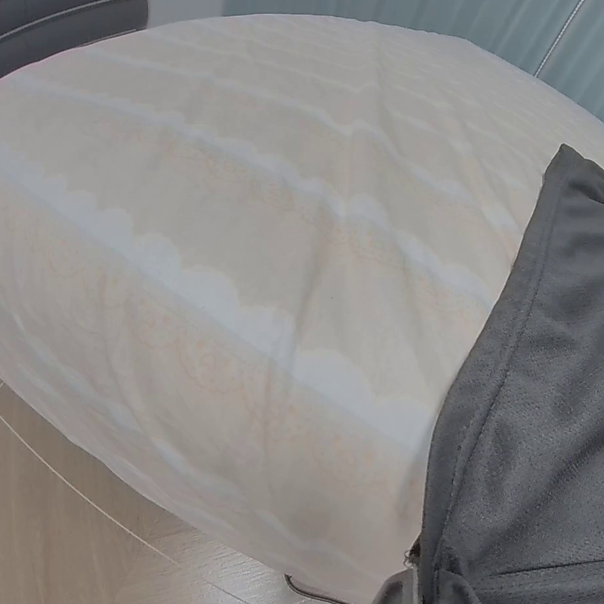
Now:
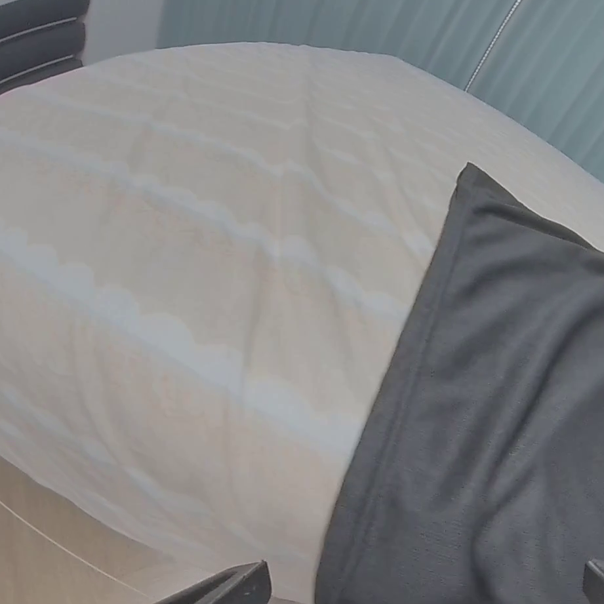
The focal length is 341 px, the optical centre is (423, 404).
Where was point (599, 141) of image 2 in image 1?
out of view
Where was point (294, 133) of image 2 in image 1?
[364, 96]
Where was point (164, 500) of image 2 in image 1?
[194, 477]
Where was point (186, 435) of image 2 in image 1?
[221, 407]
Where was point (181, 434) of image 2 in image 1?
[216, 406]
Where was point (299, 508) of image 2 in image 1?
[345, 506]
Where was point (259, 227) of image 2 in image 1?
[324, 183]
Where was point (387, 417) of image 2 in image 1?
[460, 408]
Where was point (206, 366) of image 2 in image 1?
[251, 330]
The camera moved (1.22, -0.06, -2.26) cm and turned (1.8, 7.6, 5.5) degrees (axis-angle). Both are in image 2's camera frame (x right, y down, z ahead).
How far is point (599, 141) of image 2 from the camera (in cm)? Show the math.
Same point in image 1: out of view, so can't triangulate
Depth by eye ≈ 114.9 cm
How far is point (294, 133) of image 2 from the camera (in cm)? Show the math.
Same point in image 1: (364, 96)
Lens distortion: too large to triangulate
Depth by eye ≈ 23.6 cm
